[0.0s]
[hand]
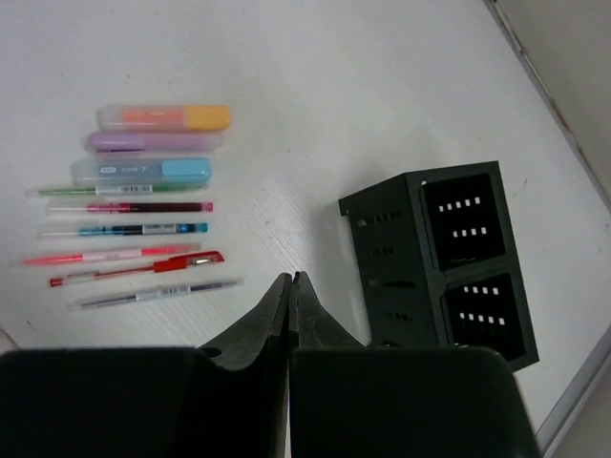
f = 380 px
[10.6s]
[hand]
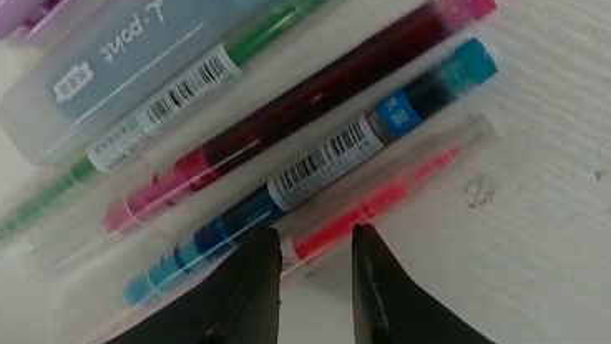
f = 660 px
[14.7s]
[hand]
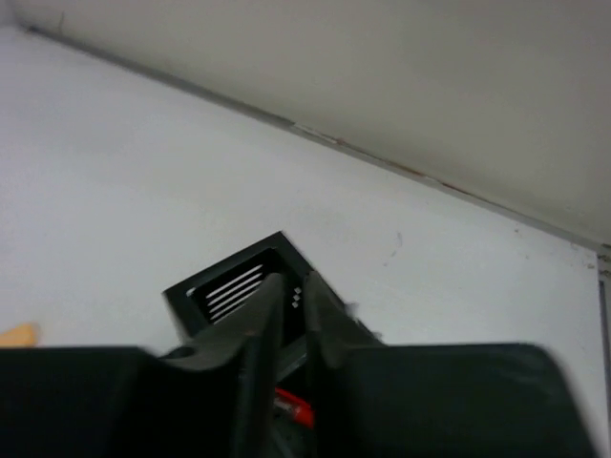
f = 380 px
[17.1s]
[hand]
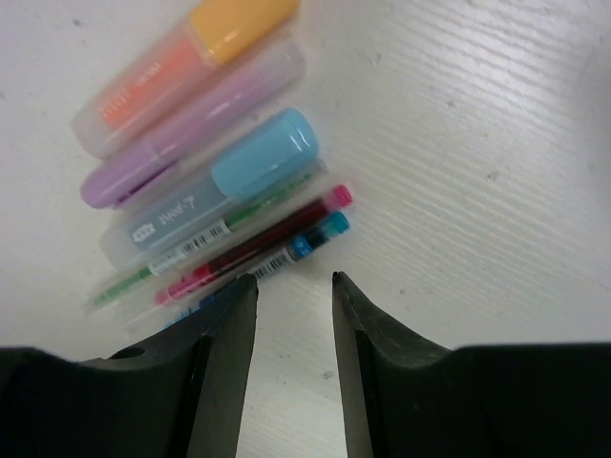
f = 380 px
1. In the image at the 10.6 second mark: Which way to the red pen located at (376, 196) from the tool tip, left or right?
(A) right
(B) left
A
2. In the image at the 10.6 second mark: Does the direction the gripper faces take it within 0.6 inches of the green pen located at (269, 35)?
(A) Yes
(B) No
B
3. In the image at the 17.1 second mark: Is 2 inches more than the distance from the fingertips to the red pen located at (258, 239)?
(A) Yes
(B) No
A
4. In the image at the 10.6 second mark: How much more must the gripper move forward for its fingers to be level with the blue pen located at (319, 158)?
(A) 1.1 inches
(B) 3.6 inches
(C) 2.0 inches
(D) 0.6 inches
D
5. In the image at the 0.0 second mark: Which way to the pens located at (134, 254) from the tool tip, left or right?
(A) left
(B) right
A
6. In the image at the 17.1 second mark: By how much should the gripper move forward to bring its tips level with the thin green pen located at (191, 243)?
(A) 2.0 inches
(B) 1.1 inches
B
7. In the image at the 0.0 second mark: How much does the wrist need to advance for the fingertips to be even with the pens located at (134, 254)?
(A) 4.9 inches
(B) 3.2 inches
A
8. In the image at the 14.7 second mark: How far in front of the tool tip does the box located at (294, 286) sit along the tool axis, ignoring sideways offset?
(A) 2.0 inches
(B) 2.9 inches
B
